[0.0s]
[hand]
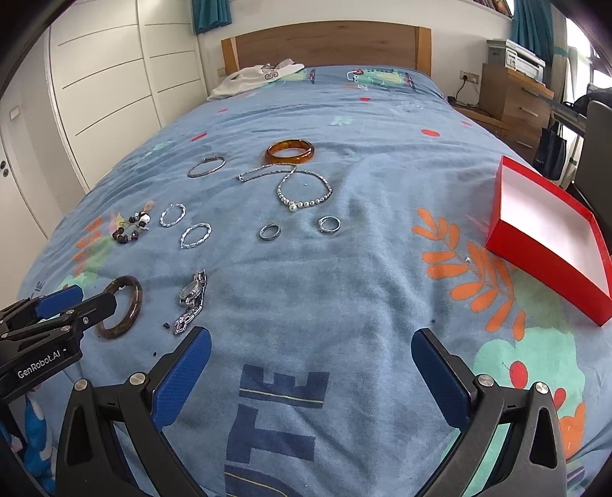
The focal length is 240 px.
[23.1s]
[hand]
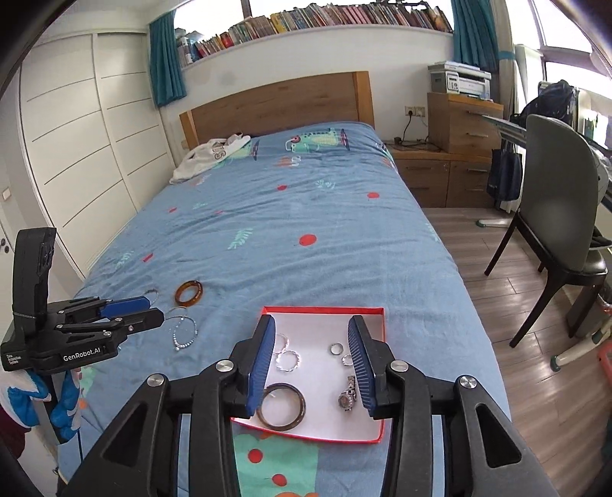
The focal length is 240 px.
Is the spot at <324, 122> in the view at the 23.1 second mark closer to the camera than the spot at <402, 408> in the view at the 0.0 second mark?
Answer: no
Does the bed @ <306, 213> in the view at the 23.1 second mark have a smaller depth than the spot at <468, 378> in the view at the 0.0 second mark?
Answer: no
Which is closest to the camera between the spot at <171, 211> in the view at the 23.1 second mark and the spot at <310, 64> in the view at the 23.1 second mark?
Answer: the spot at <171, 211> in the view at the 23.1 second mark
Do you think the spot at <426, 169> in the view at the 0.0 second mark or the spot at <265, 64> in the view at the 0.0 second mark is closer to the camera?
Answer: the spot at <426, 169> in the view at the 0.0 second mark
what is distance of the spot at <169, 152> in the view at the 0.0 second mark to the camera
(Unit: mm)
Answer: 448 millimeters
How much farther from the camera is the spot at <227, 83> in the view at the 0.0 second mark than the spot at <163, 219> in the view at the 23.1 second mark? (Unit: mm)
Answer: 243 millimeters
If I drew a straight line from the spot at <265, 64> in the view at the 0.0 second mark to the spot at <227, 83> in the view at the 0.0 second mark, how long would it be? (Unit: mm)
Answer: 411 millimeters
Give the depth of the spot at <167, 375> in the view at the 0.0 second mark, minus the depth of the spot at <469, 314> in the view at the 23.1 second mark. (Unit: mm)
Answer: -295 millimeters
